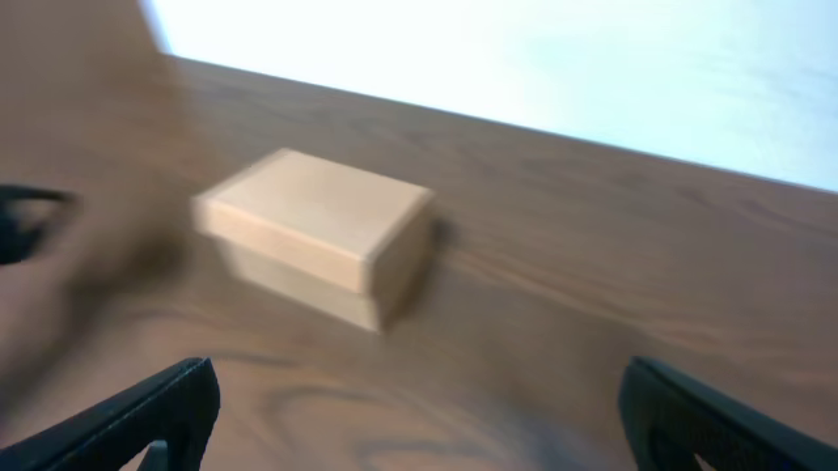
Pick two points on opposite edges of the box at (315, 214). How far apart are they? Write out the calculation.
Real size ≈ 15.9 cm
Edges: (283, 293), (336, 164)
Size in pixels = √((336 - 283)² + (293 - 164)²) = 139 px
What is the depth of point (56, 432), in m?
0.061
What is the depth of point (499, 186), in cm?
62.3
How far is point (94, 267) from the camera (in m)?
0.532
